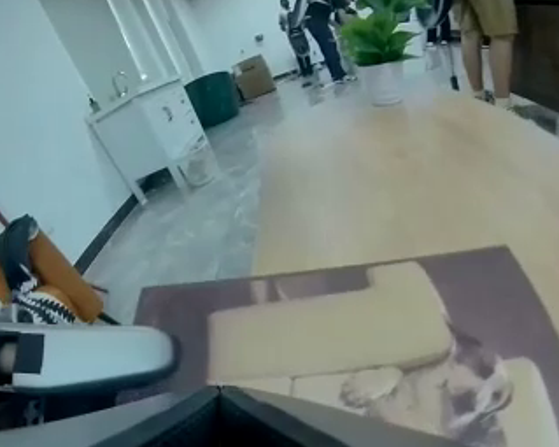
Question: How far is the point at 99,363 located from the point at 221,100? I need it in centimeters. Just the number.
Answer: 385.4

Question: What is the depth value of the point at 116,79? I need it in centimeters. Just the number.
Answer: 199.3

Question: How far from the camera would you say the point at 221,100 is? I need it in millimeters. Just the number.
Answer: 3452

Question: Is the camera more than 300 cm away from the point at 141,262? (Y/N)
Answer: N

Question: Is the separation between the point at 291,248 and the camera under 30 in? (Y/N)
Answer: Y

